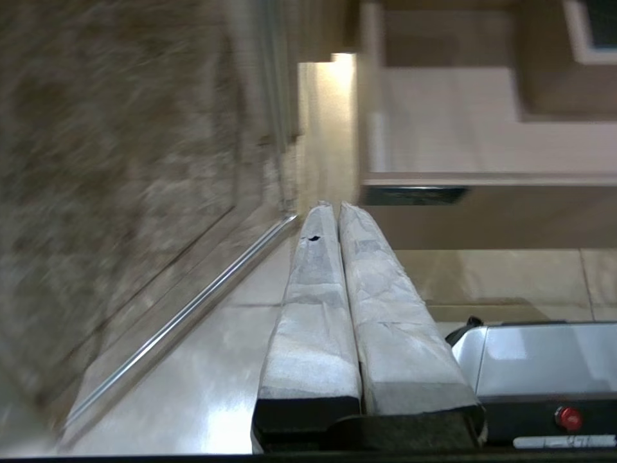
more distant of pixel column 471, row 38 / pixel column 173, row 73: Pixel column 173, row 73
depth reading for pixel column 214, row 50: 35.8 inches
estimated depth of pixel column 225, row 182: 32.2 inches
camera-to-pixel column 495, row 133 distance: 24.0 inches
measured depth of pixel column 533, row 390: 20.4 inches
